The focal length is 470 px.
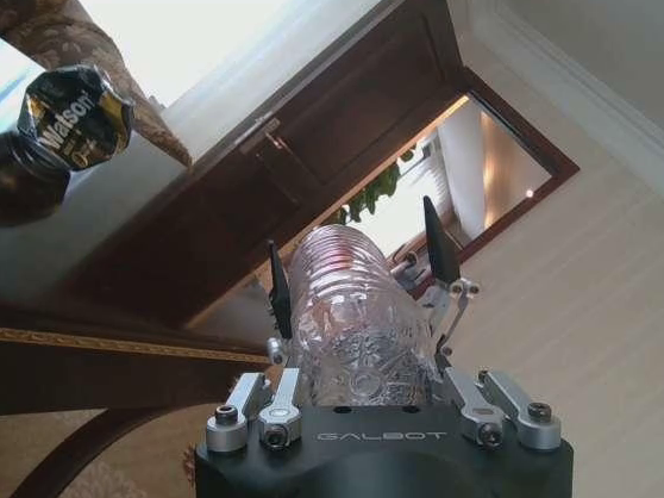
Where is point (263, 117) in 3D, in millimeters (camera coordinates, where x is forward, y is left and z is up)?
(2229, 322, 620)

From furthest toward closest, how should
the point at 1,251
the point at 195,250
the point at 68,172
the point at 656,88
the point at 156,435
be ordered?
the point at 656,88
the point at 156,435
the point at 195,250
the point at 68,172
the point at 1,251

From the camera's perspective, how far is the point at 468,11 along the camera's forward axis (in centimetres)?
264.6

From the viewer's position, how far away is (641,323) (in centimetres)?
216.2

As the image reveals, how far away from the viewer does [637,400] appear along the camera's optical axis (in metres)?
2.084

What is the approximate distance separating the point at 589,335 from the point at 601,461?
56.8cm

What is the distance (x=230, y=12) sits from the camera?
2826 millimetres

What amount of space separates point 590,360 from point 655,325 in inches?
13.07

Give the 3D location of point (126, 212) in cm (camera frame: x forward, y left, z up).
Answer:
(55.7, 24.2, 4.3)

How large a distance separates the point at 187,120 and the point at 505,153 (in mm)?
1816

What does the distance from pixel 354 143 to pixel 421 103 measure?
468 millimetres

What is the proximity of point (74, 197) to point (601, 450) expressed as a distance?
7.847 feet

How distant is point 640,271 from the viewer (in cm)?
222.3

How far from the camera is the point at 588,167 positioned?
2.429 m

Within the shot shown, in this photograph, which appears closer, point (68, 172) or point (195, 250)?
point (68, 172)

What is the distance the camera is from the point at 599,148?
2440mm

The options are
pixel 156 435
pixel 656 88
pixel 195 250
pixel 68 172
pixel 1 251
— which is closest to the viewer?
pixel 1 251

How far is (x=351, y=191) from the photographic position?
289.5cm

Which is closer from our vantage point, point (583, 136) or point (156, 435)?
point (156, 435)

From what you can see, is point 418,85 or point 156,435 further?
point 418,85

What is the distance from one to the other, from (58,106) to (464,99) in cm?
274.2

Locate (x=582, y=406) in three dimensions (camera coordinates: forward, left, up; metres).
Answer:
(2.145, -1.174, -0.739)

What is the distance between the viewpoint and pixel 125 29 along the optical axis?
2524mm
